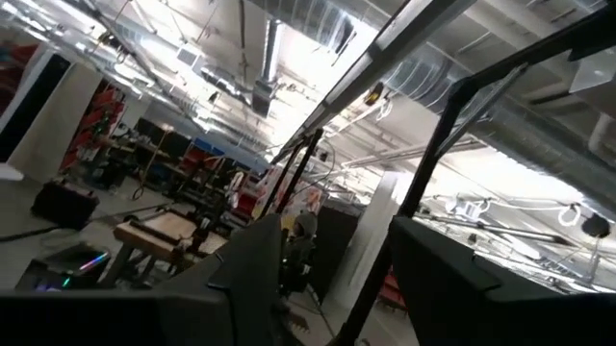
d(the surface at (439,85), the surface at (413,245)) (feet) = 9.2
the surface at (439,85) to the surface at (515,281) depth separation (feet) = 8.3
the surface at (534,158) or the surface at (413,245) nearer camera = surface at (413,245)
